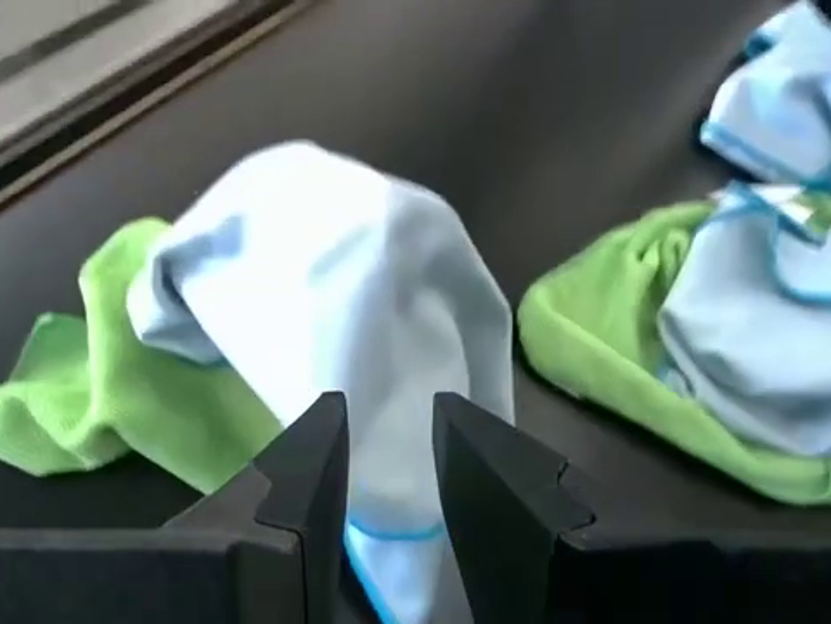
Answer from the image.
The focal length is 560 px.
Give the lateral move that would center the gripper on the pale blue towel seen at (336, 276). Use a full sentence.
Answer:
The lateral move that lines the hand up with the pale blue towel seen at (336, 276) is 0.012 m left.
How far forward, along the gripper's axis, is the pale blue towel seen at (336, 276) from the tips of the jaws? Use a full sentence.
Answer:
The gripper's remaining advance to be level with the pale blue towel seen at (336, 276) is 0.106 m.
